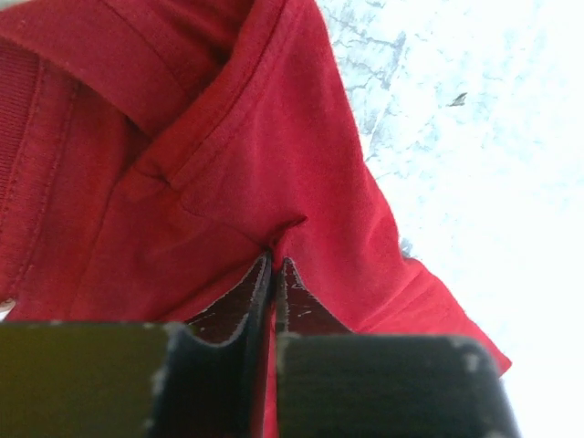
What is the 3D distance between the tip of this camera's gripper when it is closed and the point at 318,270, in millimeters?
34

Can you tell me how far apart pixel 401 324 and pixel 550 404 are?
0.565 meters

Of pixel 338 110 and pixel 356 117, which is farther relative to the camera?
pixel 356 117

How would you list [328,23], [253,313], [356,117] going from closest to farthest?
[253,313] < [328,23] < [356,117]

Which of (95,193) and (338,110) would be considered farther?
(338,110)

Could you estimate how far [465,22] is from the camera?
17.4cm

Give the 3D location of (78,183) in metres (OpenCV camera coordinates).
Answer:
(-0.063, -0.011, 0.106)

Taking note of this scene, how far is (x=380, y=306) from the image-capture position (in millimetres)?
207

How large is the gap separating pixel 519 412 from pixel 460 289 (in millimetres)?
490

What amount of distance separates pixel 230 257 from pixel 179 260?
0.021 metres

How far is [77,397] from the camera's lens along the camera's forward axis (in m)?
0.030

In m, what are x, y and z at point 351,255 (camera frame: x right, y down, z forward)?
(0.030, 0.017, 0.177)

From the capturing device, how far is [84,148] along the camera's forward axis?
10.3 cm

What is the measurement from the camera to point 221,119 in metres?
0.103

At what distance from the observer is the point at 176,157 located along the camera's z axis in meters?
0.107

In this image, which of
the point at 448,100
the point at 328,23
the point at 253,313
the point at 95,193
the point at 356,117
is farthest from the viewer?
the point at 448,100

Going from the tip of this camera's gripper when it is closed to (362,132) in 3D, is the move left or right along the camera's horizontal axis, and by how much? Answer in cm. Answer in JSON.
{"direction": "right", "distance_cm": 4.0}

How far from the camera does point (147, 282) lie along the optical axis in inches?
5.16

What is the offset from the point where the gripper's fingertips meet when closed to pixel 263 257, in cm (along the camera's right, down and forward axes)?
(-0.5, -0.3, -1.0)

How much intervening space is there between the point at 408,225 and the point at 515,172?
0.125 metres

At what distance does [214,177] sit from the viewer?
0.384 feet

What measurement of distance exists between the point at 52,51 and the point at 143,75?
0.071 feet

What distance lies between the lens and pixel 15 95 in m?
0.089

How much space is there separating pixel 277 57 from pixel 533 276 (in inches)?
18.31

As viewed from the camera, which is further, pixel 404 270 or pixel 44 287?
pixel 404 270

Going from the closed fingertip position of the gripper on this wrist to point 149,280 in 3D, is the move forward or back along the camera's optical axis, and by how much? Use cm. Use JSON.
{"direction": "back", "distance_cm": 1.8}

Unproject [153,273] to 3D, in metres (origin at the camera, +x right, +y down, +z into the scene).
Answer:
(-0.050, 0.019, 0.131)
